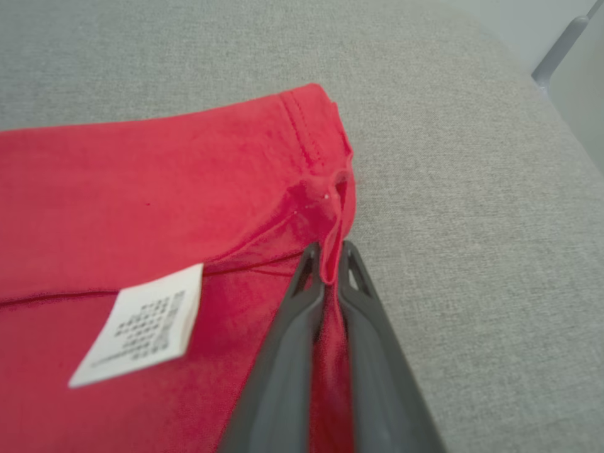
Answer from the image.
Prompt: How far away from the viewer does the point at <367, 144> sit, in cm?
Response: 17.1 cm

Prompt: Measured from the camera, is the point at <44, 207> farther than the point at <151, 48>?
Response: no

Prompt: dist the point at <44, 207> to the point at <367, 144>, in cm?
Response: 15.3 cm

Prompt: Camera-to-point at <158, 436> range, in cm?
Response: 10.1 cm

